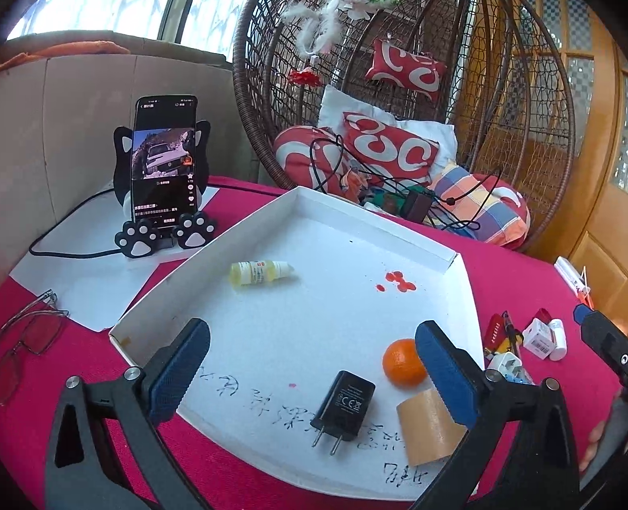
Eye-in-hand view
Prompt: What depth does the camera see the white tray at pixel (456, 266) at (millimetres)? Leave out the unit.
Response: 293

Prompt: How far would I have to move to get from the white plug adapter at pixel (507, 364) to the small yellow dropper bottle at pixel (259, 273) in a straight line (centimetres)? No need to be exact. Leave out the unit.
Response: 26

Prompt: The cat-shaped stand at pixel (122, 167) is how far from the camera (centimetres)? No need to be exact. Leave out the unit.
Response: 20

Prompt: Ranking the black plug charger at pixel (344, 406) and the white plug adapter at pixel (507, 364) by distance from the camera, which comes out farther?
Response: white plug adapter

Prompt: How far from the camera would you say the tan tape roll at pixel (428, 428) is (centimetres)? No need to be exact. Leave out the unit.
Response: 11

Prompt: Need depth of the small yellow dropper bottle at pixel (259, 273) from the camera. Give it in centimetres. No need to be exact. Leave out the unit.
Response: 21

